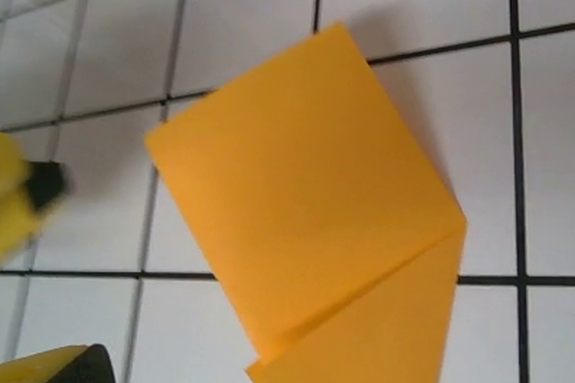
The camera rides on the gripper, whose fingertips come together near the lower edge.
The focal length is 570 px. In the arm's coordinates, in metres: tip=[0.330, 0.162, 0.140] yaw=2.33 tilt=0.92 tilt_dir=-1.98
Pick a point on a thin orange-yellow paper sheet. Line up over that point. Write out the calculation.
Thin orange-yellow paper sheet: pixel (320, 215)
Spot straight below the gripper: (532, 371)
Offset right in the image: about -0.071 m
Offset up in the image: about 0.060 m
Image right, in the arm's axes = (cos(yaw), sin(yaw)) = (cos(2.33), sin(2.33)) = (-0.688, 0.725)
Image up, in the arm's axes = (-sin(yaw), cos(yaw)) = (-0.725, -0.688)
Move = offset right * image right + offset up * image up = -0.071 * (-0.688, 0.725) + 0.060 * (-0.725, -0.688) = (0.005, -0.093) m
Goal = tip + move = (0.330, 0.162) + (0.005, -0.093) = (0.335, 0.069) m
Length of the move = sqrt(0.005^2 + (-0.093)^2) = 0.093 m
Lined up to begin with (within 0.02 m)? 0.093 >= 0.02, so no
